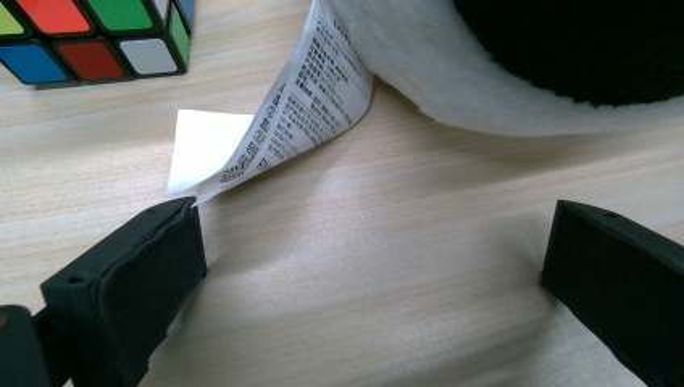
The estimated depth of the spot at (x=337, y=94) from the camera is 4.1 inches.
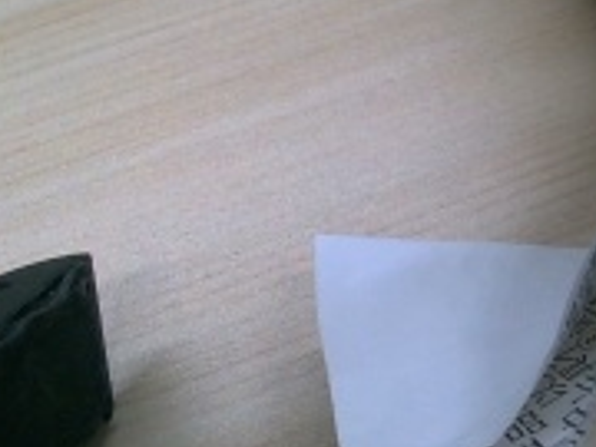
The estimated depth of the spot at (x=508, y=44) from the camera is 4.8 inches.
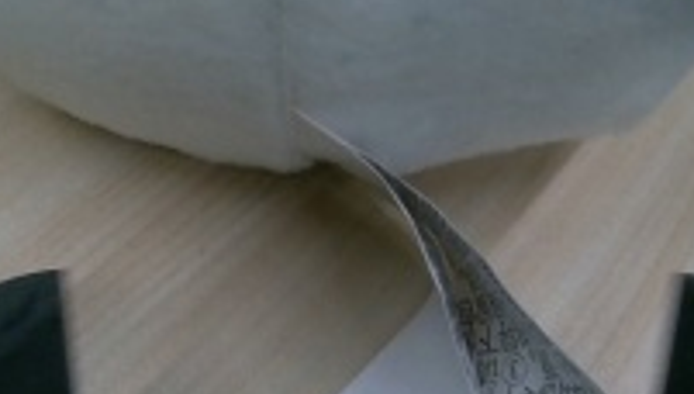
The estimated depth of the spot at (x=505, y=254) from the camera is 5.2 inches.
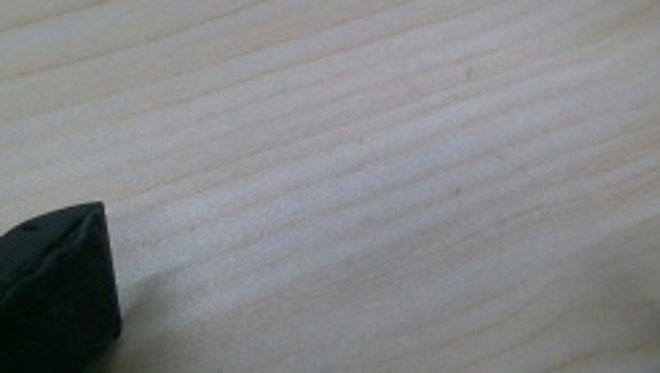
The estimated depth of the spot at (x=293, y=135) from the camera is 4.5 inches.
